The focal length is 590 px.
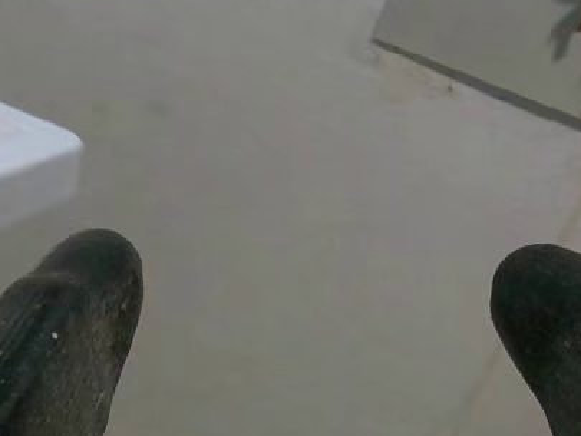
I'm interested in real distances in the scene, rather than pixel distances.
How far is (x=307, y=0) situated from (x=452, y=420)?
0.541m

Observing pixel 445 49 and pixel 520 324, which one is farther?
pixel 445 49

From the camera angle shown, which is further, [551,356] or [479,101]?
[479,101]

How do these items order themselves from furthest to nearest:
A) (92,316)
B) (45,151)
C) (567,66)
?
(567,66) → (45,151) → (92,316)

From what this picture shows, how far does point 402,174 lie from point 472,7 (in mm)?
186

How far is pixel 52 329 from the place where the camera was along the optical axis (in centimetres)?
6.9

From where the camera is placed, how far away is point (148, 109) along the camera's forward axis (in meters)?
0.706

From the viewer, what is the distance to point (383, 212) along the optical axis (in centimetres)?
67.6

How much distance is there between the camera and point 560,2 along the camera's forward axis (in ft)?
1.830

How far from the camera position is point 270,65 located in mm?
652

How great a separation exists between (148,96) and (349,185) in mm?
264

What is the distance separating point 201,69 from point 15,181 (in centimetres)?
31.5

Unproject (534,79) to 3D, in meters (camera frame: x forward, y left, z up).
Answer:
(0.589, -0.245, 0.140)

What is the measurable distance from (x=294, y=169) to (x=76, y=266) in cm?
60.5

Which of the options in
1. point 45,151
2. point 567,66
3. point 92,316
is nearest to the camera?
point 92,316

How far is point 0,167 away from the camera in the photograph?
15.85 inches

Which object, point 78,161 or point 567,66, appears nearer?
point 78,161

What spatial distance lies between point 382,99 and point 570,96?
187 mm

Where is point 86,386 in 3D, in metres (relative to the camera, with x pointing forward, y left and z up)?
(0.078, 0.027, -0.023)

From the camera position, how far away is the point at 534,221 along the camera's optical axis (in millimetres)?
640

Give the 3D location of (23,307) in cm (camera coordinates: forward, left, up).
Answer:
(7.1, 3.3, -1.1)

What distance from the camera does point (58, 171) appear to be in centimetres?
45.7

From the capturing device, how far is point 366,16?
0.611 m
